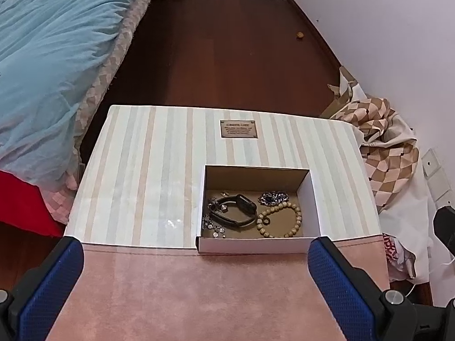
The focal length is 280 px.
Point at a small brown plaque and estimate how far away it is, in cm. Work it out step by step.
Pixel: (233, 128)
Edges: (220, 128), (255, 128)
Span in the image = 255 - 220 = 35 px
Real span: about 7.4 cm
Depth = focal length * real span / span in the image = 280 * 7.4 / 35 = 59.2 cm
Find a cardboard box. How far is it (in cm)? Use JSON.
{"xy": [245, 180], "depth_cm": 45.0}
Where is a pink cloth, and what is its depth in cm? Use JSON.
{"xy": [225, 338], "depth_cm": 32.9}
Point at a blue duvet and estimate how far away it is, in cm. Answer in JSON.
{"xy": [38, 18], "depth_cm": 68.6}
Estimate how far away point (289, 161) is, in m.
0.516
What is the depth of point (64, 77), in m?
0.509
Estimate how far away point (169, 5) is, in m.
2.025
